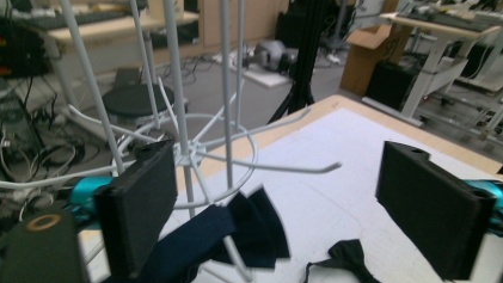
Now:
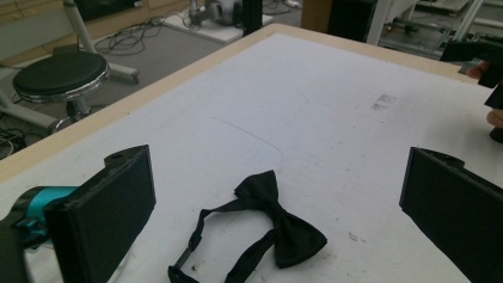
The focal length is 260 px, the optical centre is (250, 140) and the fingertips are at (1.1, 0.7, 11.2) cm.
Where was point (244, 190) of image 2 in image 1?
[339, 252]
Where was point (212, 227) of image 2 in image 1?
[313, 277]
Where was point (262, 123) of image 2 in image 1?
[341, 194]
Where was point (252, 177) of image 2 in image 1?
[343, 242]
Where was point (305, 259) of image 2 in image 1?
out of view
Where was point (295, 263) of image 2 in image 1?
out of view
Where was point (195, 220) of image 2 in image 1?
[300, 269]
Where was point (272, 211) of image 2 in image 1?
[363, 274]
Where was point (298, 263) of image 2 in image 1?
out of view
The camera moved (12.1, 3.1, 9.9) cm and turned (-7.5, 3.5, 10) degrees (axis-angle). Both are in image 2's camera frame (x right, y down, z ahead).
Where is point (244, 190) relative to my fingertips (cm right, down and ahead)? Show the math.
Same point in image 1: (339, 252)
Lens distortion: small
Without the rotation = (339, 252) rotated by (7.5, -3.5, -10) degrees = (332, 198)
Disparity in x = 332 − 244 = 88 px
Pixels from centre = 332 − 250 = 82 px
Depth = (focal length × move right − pixels from centre × move ahead) ÷ disparity = (260 × 12.1 − 82 × 9.9) ÷ 88 = (3146 − 811.8) ÷ 88 = 2334.2 ÷ 88 = 26.5 cm
Right of the camera = (x − centre x) × depth ÷ focal length = (244 − 250) × 26.5 ÷ 260 = -0.6 cm
Down from the camera = (y − centre y) × depth ÷ focal length = (190 − 140) × 26.5 ÷ 260 = 5.1 cm
Offset = (right, down, depth) − fingertips = (-0.6, 5.1, 26.5) − (1.1, 0.7, 11.2) = (-1.7, 4.4, 15.3) cm
Between the fingers? no
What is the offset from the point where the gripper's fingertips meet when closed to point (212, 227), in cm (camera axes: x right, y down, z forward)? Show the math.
Same point in image 1: (313, 277)
Lens distortion: small
Without the rotation = (313, 277) rotated by (7.5, -3.5, -10) degrees = (312, 224)
Disparity in x = 312 − 212 = 100 px
Pixels from centre = 312 − 250 = 62 px
Depth = (focal length × move right − pixels from centre × move ahead) ÷ disparity = (260 × 12.1 − 62 × 9.9) ÷ 100 = (3146 − 613.8) ÷ 100 = 2532.2 ÷ 100 = 25.3 cm
Right of the camera = (x − centre x) × depth ÷ focal length = (212 − 250) × 25.3 ÷ 260 = -3.7 cm
Down from the camera = (y − centre y) × depth ÷ focal length = (227 − 140) × 25.3 ÷ 260 = 8.5 cm
Offset = (right, down, depth) − fingertips = (-3.7, 8.5, 25.3) − (1.1, 0.7, 11.2) = (-4.8, 7.8, 14.1) cm
Between the fingers? no
